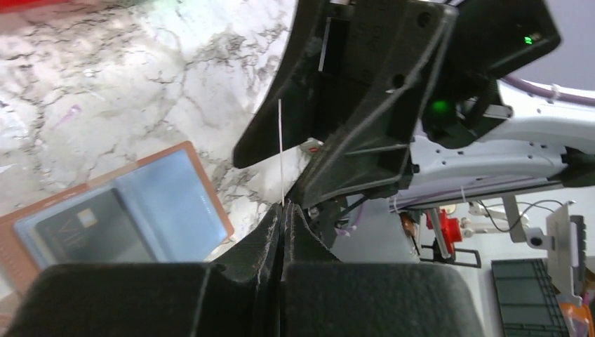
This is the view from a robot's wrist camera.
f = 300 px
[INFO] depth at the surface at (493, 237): 2638 mm
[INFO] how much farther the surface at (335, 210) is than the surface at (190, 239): 248 mm
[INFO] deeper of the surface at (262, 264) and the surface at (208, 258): The surface at (208, 258)
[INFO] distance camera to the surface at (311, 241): 94 mm
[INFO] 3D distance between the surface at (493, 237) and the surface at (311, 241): 3101 mm
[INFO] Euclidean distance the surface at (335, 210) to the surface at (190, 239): 294 mm
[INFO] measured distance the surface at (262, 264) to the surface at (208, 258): 235 mm
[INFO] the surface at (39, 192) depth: 190 mm
